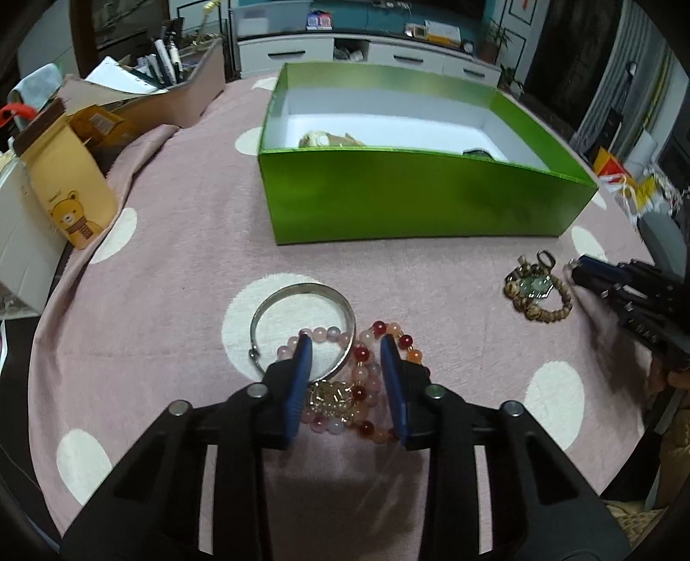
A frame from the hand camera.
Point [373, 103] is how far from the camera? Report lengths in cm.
Approximately 27.2 cm.
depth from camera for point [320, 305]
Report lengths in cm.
Around 15.3 cm.
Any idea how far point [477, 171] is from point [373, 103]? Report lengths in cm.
My estimate is 20.6 cm.
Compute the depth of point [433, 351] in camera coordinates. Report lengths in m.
Its depth is about 0.142 m.
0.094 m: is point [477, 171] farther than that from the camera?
yes
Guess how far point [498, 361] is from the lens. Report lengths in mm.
It's roughly 140 mm from the lens.
